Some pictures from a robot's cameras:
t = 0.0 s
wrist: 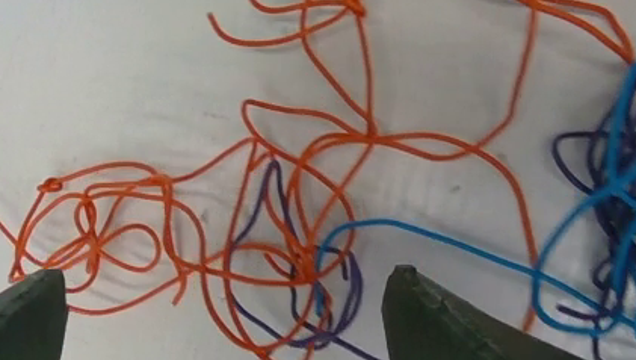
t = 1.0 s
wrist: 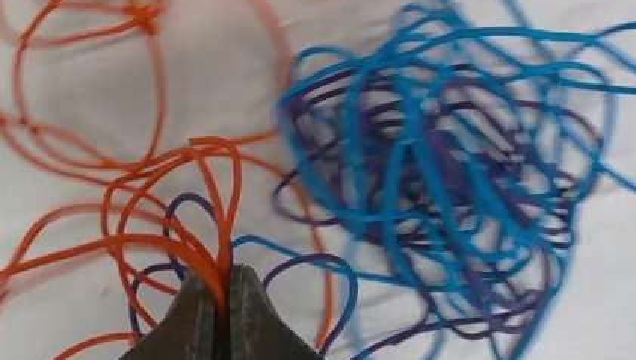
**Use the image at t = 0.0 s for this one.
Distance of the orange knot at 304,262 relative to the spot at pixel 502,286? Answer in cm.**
6.3

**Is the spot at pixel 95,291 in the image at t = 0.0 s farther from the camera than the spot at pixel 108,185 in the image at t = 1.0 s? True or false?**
true

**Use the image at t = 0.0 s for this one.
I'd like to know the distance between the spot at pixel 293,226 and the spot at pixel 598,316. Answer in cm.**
9.7

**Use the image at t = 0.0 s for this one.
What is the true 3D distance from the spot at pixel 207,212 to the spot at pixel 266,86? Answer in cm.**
5.0

